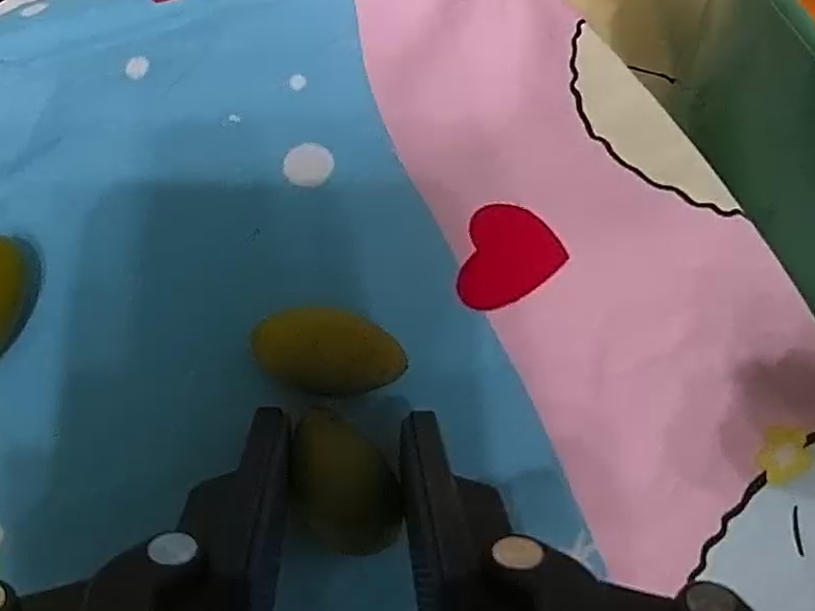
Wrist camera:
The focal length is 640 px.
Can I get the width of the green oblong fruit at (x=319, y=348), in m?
0.018 metres
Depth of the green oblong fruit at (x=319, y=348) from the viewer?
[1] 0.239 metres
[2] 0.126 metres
[2]
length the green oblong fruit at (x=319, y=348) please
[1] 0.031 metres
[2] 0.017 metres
[1]
